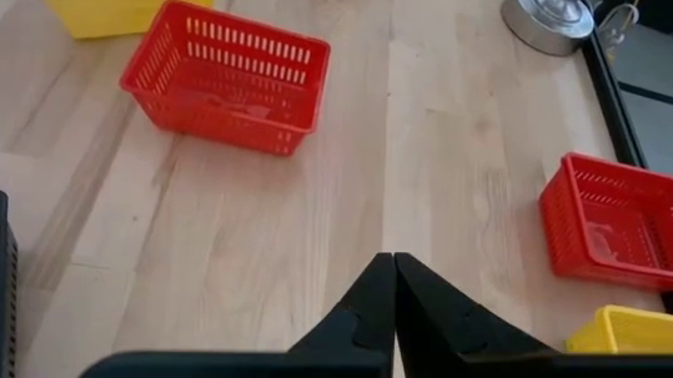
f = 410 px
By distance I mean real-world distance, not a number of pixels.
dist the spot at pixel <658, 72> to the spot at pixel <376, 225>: 269.2 cm
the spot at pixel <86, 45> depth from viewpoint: 39.1 cm
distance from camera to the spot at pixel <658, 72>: 224.3 cm
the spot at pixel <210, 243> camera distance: 32.2 cm
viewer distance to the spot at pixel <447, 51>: 51.3 cm
